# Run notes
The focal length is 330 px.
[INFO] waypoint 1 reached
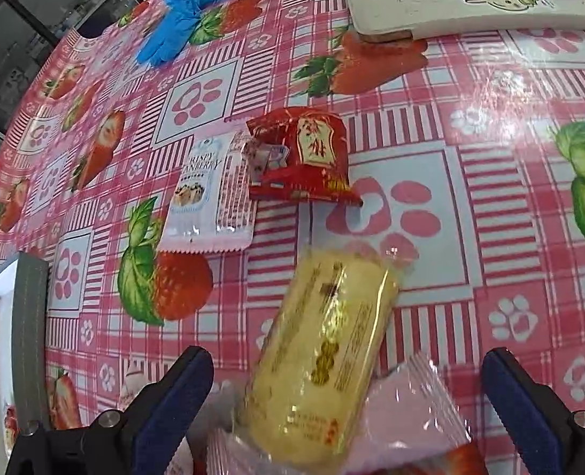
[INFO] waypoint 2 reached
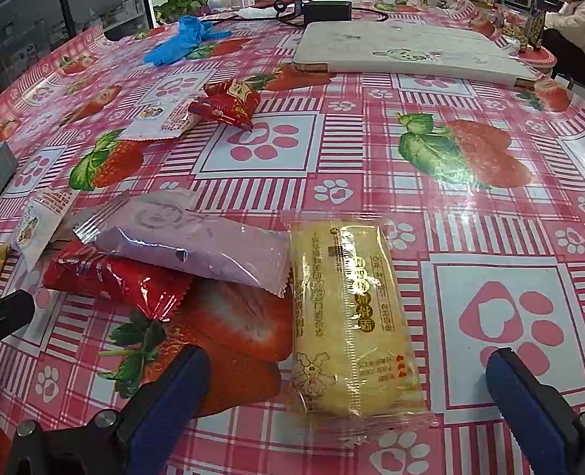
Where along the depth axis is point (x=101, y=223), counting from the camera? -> 12.9 cm.
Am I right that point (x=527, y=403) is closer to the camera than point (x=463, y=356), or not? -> Yes.
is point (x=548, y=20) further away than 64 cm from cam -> Yes.
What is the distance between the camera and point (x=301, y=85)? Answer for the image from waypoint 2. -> 25.7 cm.
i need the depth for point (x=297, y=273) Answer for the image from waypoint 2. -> 12.3 cm.
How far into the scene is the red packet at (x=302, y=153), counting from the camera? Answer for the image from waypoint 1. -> 13.2 cm.
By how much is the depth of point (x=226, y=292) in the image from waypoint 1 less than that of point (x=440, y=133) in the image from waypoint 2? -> 3.7 cm.
